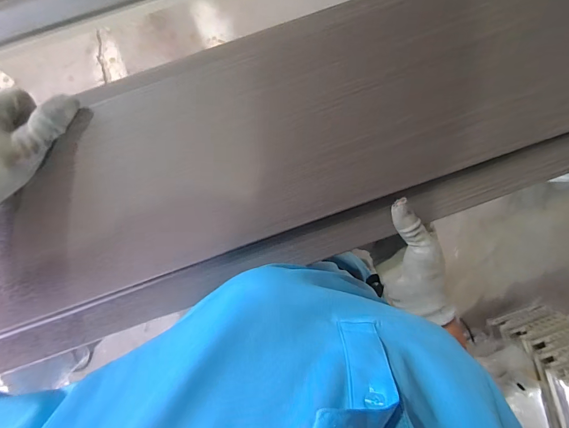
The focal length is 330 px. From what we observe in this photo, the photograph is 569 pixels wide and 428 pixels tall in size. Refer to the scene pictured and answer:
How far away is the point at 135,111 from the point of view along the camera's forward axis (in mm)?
315

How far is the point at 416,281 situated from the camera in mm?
338

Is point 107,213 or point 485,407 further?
point 107,213

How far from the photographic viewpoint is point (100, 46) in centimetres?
125.4

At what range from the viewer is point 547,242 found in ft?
4.651

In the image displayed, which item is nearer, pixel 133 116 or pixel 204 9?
pixel 133 116

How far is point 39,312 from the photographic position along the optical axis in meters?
0.324

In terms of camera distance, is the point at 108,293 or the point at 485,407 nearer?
the point at 485,407

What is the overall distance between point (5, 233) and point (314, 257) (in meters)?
0.304

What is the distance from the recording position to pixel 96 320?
0.340 meters

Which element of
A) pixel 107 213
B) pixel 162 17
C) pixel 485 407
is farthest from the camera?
pixel 162 17

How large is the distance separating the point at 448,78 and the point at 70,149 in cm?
36.8

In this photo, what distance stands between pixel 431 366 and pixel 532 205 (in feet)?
5.141

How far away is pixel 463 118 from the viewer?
1.058ft

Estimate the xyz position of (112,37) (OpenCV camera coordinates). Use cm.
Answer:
(-63.2, -64.7, 123.4)

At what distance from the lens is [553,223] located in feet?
4.692

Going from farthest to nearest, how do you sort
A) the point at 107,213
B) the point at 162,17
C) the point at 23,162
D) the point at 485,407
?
the point at 162,17, the point at 107,213, the point at 23,162, the point at 485,407

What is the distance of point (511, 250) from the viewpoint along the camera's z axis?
141.4cm

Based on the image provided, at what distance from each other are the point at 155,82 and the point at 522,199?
5.322 ft

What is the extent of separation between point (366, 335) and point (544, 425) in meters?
1.133

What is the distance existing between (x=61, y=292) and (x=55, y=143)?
5.66 inches

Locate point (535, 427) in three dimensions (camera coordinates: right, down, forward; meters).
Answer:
(0.744, 0.630, 0.942)

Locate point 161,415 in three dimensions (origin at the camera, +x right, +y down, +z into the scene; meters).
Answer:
(-0.062, 0.103, 0.166)
